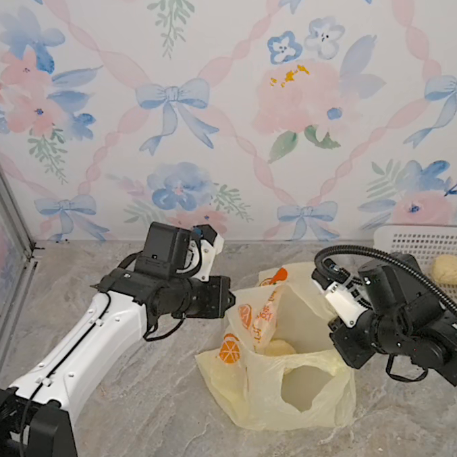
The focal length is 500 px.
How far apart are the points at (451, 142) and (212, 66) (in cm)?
52.3
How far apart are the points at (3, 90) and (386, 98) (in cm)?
74.0
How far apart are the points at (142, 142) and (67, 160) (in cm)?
17.3
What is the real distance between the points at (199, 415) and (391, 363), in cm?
41.5
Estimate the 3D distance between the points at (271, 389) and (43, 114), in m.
0.71
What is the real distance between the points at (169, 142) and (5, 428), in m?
0.72
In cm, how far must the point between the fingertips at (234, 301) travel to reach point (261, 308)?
7.1
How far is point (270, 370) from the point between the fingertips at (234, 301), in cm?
15.2
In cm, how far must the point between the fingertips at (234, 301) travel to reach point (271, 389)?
17.2
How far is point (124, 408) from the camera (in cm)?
96.5
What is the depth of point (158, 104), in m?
1.00
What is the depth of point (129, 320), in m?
0.59
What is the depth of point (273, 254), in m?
1.23
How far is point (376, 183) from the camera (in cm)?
114.7
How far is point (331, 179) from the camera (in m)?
1.14
